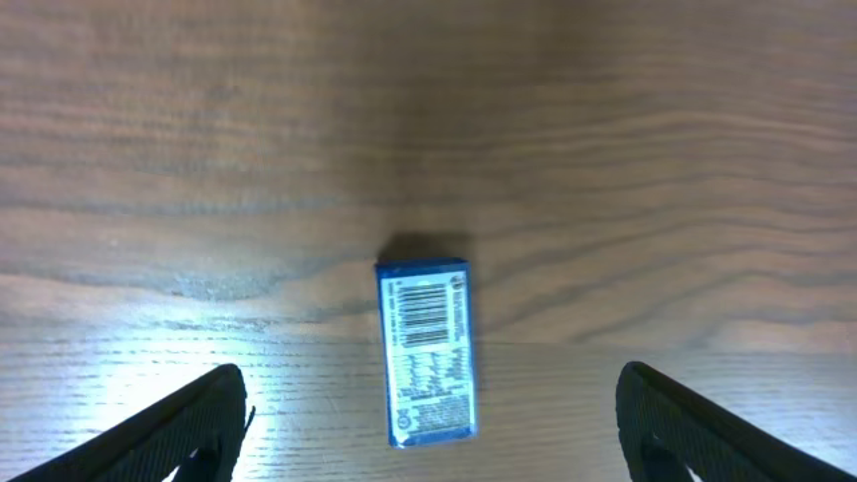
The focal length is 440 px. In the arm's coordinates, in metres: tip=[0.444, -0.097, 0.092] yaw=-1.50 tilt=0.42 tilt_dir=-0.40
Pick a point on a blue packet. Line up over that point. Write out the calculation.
Blue packet: at (423, 285)
Going straight down, the gripper lands at: (385, 314)
Offset right in the picture: about 0.016 m
Offset up in the picture: about 0.011 m
Picture right, in the arm's axes = (cos(yaw), sin(yaw)) = (cos(-1.50), sin(-1.50)) = (0.071, -0.997)
Picture up, in the arm's axes = (-sin(yaw), cos(yaw)) = (0.997, 0.071)
Move = offset right * picture right + offset up * picture up = 0.016 * (0.071, -0.997) + 0.011 * (0.997, 0.071) = (0.012, -0.015) m
New position = tip + move = (0.444, -0.097) + (0.012, -0.015) = (0.456, -0.112) m
Distance to move = sqrt(0.012^2 + (-0.015)^2) = 0.019 m
Already lined up (within 0.02 m)? 0.019 < 0.02, so yes
